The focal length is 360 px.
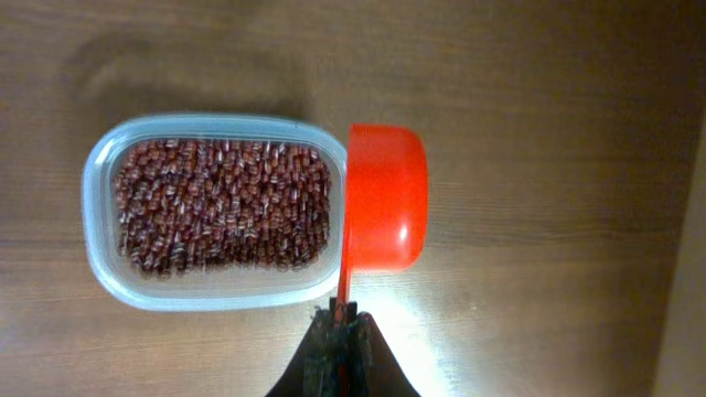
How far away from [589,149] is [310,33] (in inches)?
12.08

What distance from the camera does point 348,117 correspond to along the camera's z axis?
0.304 meters

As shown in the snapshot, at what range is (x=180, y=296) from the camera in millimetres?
224

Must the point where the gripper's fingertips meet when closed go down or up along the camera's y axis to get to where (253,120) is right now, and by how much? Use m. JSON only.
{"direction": "up", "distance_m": 0.082}

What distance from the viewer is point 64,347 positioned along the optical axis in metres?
0.276

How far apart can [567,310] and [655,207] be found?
158mm

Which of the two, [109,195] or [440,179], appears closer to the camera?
[109,195]

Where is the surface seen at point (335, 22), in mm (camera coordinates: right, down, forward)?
(-11, -143, 290)

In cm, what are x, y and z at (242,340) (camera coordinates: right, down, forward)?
(-9.4, 12.4, 31.1)

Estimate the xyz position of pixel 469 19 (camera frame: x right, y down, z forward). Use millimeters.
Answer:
(107, -160, 318)

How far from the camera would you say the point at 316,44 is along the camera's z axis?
28.9cm

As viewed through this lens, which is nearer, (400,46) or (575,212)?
(400,46)

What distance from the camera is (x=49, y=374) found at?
277 mm

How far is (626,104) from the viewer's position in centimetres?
37.6

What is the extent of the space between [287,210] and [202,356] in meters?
0.156

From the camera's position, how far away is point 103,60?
254 mm

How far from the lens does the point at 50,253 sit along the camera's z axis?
264 mm

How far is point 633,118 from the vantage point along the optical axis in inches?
15.01

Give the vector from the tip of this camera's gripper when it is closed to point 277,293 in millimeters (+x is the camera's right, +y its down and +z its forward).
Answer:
(-48, 29, 142)

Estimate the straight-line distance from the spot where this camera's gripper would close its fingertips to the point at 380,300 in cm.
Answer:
25.3

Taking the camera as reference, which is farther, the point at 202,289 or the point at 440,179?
the point at 440,179

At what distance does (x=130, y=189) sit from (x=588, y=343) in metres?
0.491

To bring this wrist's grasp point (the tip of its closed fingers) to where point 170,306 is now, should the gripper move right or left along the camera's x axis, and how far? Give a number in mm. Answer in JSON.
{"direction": "left", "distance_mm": 111}

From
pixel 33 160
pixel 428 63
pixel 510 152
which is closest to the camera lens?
pixel 33 160

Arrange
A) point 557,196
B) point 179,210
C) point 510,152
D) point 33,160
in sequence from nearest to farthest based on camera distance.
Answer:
1. point 179,210
2. point 33,160
3. point 510,152
4. point 557,196

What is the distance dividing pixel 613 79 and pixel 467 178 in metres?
0.194

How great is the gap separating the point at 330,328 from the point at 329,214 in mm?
190
